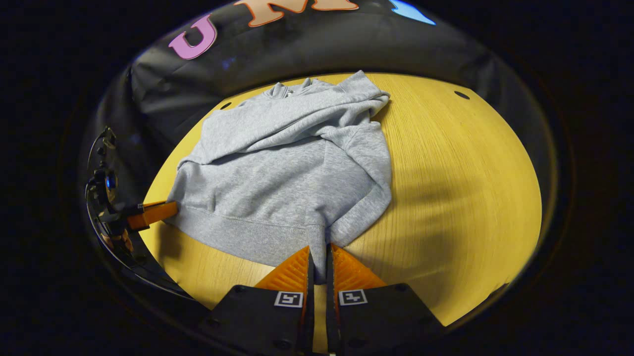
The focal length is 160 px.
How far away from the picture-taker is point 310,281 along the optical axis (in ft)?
0.261

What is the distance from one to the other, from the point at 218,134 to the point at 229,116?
4.6 centimetres

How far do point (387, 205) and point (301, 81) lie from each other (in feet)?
1.658

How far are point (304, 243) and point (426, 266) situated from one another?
11.7 cm

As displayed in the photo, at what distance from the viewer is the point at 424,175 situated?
151mm

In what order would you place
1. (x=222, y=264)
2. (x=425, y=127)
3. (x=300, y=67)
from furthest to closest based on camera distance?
(x=300, y=67) → (x=425, y=127) → (x=222, y=264)

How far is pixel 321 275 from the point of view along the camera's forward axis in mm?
97

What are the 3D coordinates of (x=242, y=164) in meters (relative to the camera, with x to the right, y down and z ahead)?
(-0.111, -0.029, 0.215)

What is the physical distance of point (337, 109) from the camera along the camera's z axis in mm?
181

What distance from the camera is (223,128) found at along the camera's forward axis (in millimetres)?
246

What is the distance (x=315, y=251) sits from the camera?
0.373 ft

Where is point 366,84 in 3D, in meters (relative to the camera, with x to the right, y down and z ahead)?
(0.079, -0.177, 0.200)

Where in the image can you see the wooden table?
(460, 178)

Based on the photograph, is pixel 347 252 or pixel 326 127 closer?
pixel 347 252

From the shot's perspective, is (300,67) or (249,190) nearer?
(249,190)

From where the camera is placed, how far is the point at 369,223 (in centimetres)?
13.2

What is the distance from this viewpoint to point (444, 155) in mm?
159

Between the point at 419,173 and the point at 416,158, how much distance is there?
25 mm
